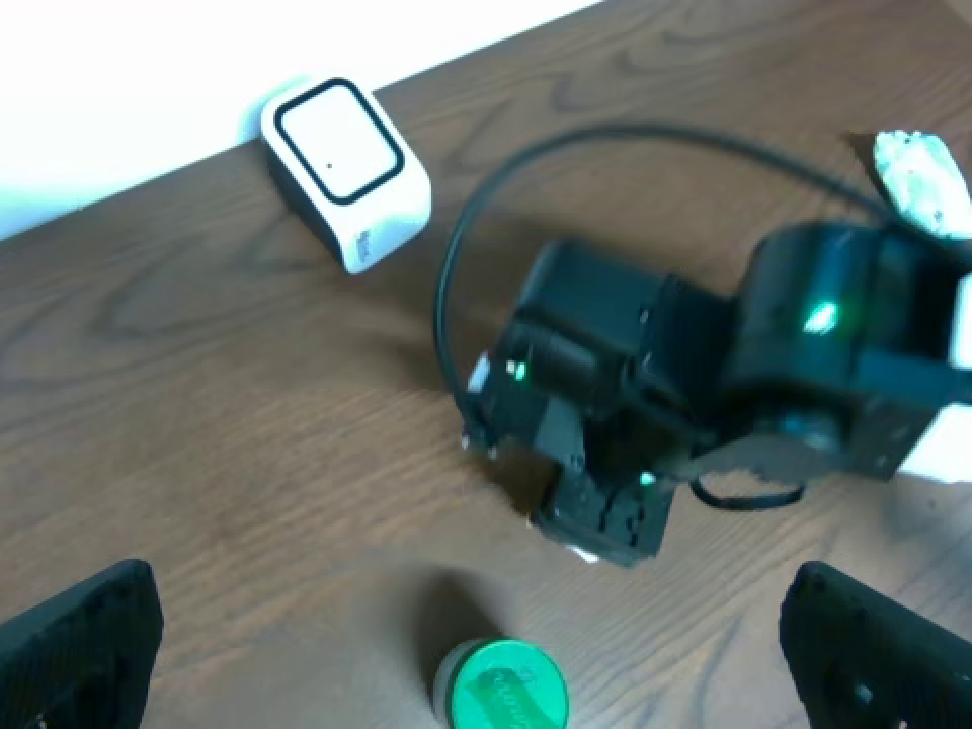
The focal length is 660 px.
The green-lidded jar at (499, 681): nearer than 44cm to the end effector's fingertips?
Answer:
Yes
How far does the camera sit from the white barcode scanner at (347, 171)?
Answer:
The scene depth at the white barcode scanner at (347, 171) is 48.0cm.
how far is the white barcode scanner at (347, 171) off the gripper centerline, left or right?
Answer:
The side offset from the fingertips to the white barcode scanner at (347, 171) works out to 8.7cm to the left.
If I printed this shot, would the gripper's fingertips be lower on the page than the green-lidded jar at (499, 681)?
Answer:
No.
